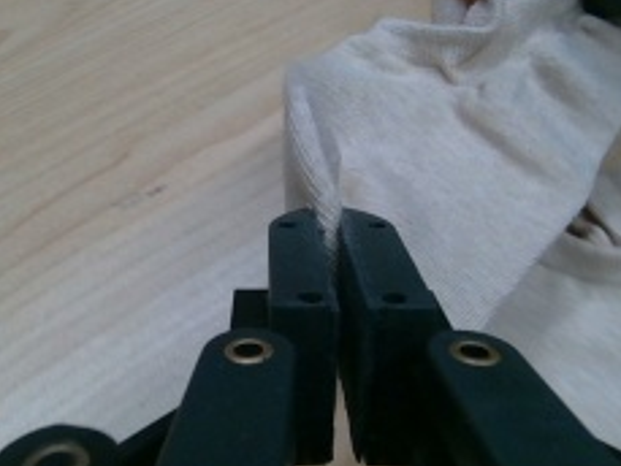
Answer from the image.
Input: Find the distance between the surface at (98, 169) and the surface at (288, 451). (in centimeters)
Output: 16.8 centimeters
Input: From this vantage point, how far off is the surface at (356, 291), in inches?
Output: 3.4 inches
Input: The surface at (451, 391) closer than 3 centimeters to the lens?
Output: no
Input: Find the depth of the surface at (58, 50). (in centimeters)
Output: 23.8 centimeters
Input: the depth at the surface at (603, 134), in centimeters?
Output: 18.1 centimeters
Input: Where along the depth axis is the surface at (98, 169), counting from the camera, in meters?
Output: 0.203 meters
